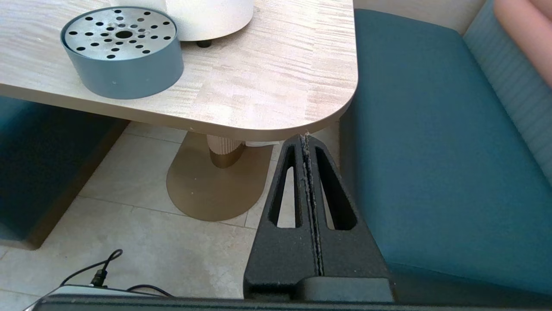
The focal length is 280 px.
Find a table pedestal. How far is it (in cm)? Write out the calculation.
Location: (213, 191)
Endpoints: (168, 171), (263, 187)
Apparent span = sqrt((263 - 168)**2 + (187 - 171)**2) = 96 px
Physical span ~ 39.5 cm
Distance = focal length * physical span / apparent span = 280 * 39.5 / 96 = 115.2 cm
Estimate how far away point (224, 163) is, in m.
1.164
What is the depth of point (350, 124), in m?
0.856
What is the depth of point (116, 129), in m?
1.162
